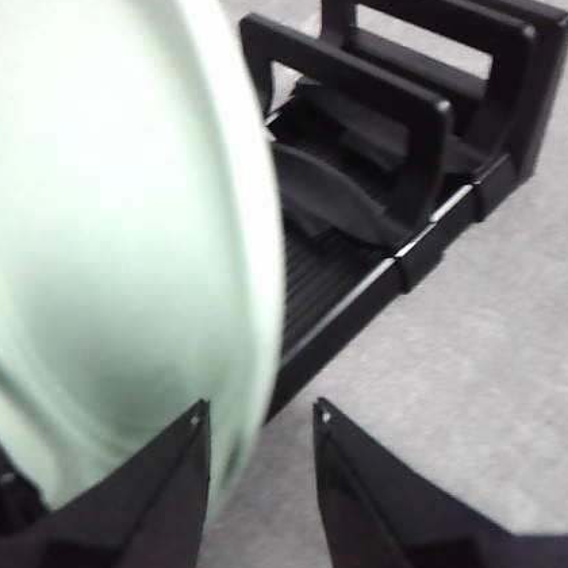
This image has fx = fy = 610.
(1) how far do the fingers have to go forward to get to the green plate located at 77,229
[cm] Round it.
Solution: ~7 cm
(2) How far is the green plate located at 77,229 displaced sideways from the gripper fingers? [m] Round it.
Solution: left: 0.06 m
